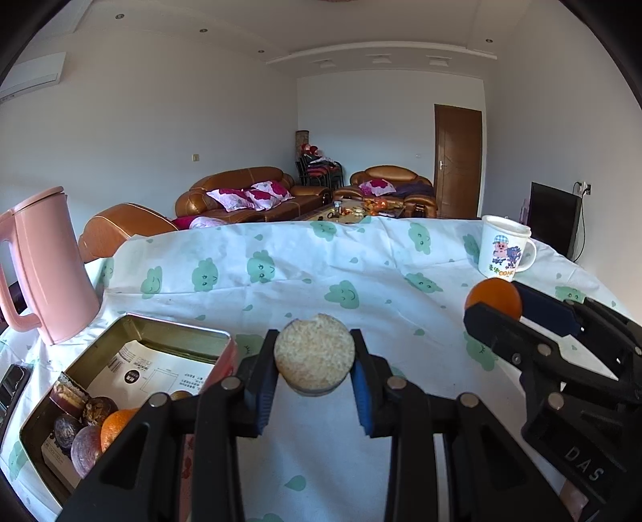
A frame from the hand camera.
To push the orange @ column 494, row 301 out of the shot without it ever being centred, should the camera turn right or left?
a. left b. right
a.
After a 180-degree roll of the camera about its lens axis, is the round pale grainy cake @ column 314, row 353 pictured to the right or left of the orange @ column 494, row 301?
a. right b. left
a.
Would shifting the white cartoon mug @ column 504, row 253 a little to the left in the picture bring it closer to the round pale grainy cake @ column 314, row 353 there?
a. no b. yes
b.
Pulled directly away from the camera, would the round pale grainy cake @ column 314, row 353 lead the way ahead of the white cartoon mug @ column 504, row 253?
a. no b. yes
a.
If a torch held at the camera lights two identical objects, which ends up lit more strongly, the round pale grainy cake @ column 314, row 353 or the white cartoon mug @ column 504, row 253?
a. the white cartoon mug b. the round pale grainy cake
b.
